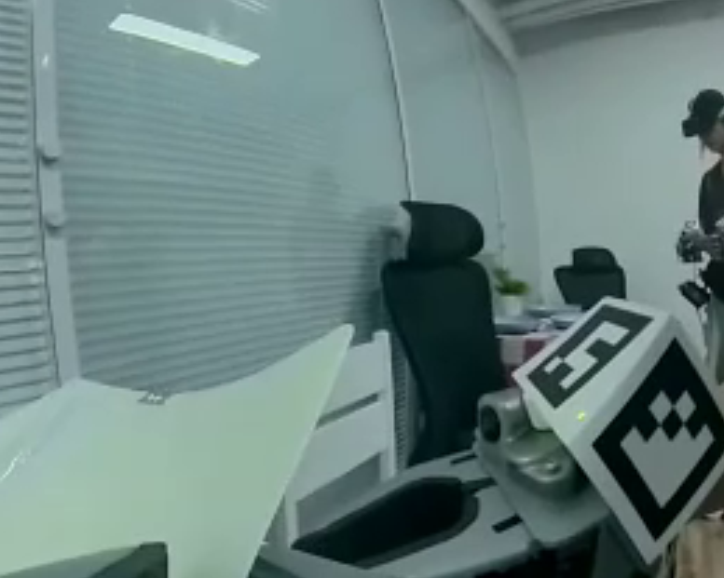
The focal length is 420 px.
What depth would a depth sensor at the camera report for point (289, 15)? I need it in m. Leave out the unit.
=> 0.96
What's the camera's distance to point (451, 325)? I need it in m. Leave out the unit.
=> 1.24
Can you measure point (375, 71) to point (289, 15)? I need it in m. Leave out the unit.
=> 0.38
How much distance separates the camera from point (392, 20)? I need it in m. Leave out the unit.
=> 1.44
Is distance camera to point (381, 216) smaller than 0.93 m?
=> No
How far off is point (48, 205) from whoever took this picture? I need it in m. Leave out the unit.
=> 0.45
